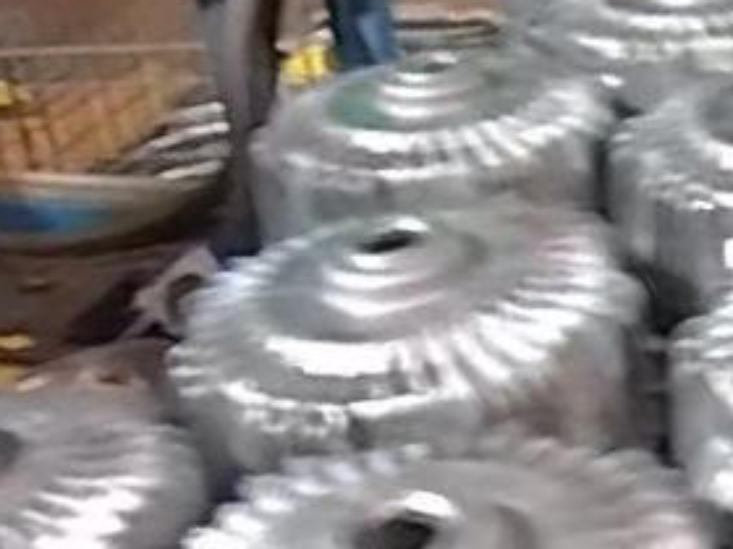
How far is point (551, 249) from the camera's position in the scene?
61.8cm

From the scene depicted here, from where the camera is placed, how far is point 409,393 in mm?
560

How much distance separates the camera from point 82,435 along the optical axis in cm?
56.4

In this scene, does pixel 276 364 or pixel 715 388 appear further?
pixel 276 364

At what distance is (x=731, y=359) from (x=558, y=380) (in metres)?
0.064

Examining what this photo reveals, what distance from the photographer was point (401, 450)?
1.711ft

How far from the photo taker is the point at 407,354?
0.570 metres

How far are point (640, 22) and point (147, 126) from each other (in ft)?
4.668

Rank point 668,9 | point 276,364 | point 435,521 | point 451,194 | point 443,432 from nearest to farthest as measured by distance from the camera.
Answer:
point 435,521, point 443,432, point 276,364, point 451,194, point 668,9

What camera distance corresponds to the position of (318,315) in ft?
2.001

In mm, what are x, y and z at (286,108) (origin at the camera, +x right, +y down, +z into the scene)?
(-42, -88, 798)

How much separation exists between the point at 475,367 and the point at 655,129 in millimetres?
211

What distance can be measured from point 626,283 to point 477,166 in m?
0.150

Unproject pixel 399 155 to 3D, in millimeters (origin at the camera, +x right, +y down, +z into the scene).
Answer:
(16, -58, 734)

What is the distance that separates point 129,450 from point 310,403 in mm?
66

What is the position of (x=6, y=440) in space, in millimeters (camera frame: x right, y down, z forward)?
(-129, 59, 564)

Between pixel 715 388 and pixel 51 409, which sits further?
pixel 51 409

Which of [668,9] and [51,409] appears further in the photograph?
[668,9]

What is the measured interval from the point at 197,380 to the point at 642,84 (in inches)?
14.02

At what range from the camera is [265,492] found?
51.1 centimetres

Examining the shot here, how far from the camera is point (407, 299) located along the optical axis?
0.605 meters

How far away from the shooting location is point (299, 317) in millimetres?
615

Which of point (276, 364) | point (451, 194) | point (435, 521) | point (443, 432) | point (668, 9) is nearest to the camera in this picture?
point (435, 521)
